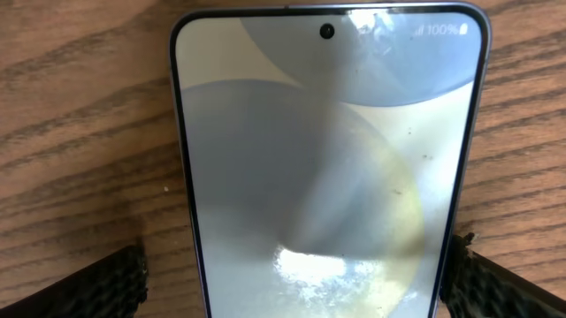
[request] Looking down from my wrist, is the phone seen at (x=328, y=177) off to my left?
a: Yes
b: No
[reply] b
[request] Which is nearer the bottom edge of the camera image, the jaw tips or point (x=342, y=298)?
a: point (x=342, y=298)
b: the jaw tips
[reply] a
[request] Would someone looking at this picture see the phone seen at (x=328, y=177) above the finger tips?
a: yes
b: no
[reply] a
